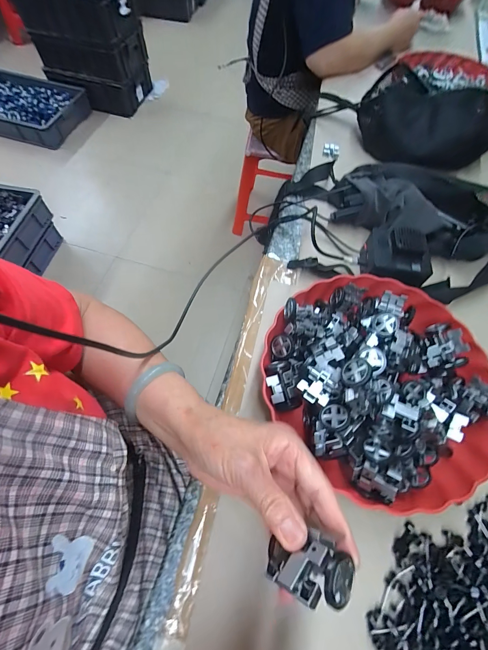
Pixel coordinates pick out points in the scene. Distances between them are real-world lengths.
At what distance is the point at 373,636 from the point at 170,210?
5.344 ft

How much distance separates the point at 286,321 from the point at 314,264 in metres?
0.12

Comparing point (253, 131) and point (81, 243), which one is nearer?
point (253, 131)

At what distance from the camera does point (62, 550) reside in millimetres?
196

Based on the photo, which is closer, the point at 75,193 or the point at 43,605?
the point at 43,605

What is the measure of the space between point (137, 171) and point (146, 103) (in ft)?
1.75

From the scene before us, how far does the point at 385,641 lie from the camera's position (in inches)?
9.40

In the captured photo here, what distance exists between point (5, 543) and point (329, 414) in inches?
9.36

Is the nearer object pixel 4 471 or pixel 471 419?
pixel 4 471

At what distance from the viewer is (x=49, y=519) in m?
0.19

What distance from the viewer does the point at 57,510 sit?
0.20 m

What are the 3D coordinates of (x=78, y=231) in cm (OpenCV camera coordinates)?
(-79.4, -44.8, 137.2)

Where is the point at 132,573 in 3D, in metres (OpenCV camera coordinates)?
(-0.111, 0.248, 0.285)

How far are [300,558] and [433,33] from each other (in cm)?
117.2

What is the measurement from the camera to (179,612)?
25.0 centimetres

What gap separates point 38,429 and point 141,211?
152.1 cm

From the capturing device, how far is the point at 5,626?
0.490 ft

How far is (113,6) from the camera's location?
1336 millimetres

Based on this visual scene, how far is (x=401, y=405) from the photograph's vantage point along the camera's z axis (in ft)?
0.87

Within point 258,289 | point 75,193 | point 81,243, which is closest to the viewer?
point 258,289

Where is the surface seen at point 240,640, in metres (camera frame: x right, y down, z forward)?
(-0.003, 0.268, 0.242)

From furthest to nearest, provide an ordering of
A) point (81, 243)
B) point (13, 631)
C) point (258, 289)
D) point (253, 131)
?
point (81, 243) → point (253, 131) → point (258, 289) → point (13, 631)

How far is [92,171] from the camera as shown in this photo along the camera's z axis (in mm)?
1557
